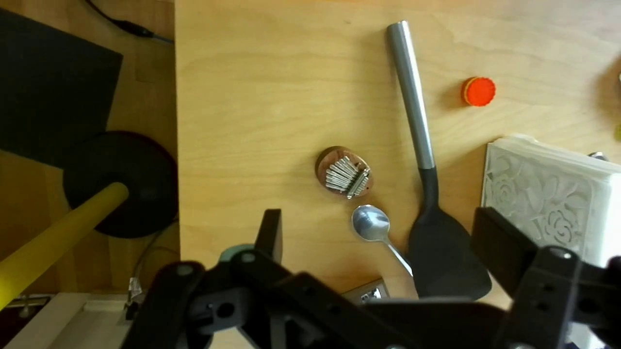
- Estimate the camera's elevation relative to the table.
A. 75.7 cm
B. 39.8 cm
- B. 39.8 cm
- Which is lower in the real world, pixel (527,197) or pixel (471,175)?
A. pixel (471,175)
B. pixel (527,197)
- A. pixel (471,175)
